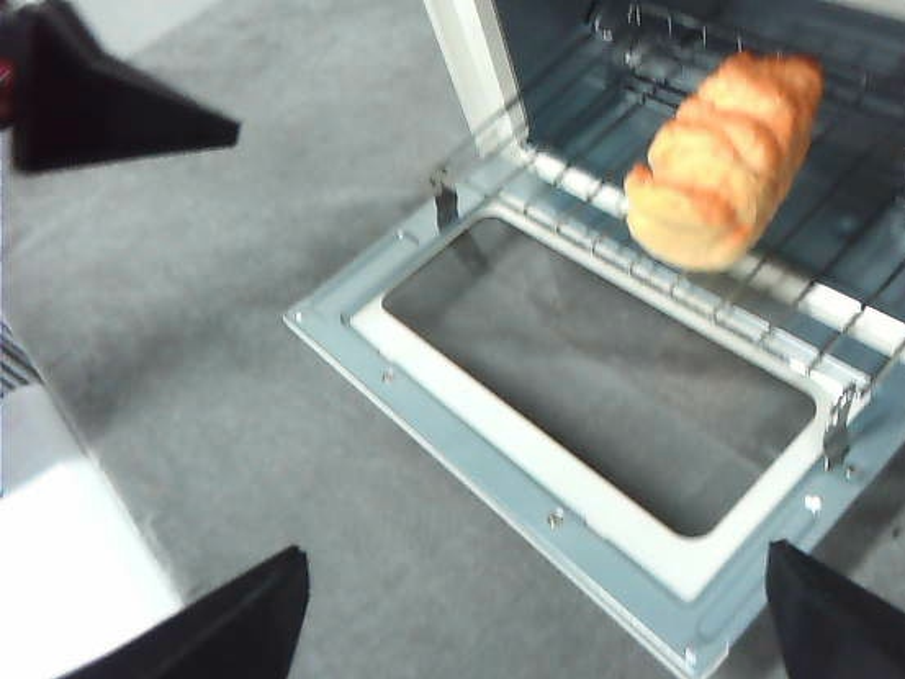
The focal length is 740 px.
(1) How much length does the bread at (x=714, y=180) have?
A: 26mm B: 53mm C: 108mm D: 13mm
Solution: C
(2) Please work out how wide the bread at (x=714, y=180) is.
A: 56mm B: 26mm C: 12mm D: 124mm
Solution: A
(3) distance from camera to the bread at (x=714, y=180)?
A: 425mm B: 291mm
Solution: B
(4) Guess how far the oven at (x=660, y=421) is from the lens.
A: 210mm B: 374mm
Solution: B
